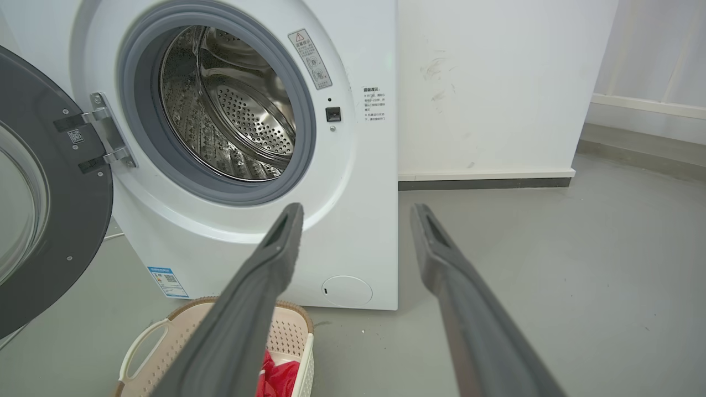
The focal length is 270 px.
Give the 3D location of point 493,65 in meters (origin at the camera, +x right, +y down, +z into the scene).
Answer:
(0.449, -0.429, 0.866)

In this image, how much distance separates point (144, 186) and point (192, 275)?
23.6 cm

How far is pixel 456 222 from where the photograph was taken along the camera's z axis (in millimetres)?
938

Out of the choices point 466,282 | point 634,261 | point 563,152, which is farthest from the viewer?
point 563,152

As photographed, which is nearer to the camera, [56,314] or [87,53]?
[87,53]

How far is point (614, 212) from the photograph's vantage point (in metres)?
0.901

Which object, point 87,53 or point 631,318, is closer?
point 87,53

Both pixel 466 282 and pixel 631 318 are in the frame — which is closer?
pixel 466 282

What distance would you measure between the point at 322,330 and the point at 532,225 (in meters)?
0.737

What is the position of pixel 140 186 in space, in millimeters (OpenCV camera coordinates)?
(-430, -25, 541)

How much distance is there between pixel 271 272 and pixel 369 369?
0.582m

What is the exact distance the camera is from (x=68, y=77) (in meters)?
0.419

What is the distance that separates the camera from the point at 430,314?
2.143 ft

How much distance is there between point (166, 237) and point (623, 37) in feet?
5.886

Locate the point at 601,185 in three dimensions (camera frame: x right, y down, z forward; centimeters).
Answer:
(96.9, -5.1, 104.2)

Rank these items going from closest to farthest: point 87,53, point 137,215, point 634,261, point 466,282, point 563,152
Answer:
point 466,282
point 87,53
point 137,215
point 634,261
point 563,152

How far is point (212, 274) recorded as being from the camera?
24.93 inches

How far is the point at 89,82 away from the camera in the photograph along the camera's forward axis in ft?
1.442

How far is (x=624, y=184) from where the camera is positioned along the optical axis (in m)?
1.034

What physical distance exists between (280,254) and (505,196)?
113.4 centimetres

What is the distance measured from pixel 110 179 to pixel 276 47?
39.6 cm

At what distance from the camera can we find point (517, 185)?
3.468ft

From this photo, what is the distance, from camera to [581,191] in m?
1.017
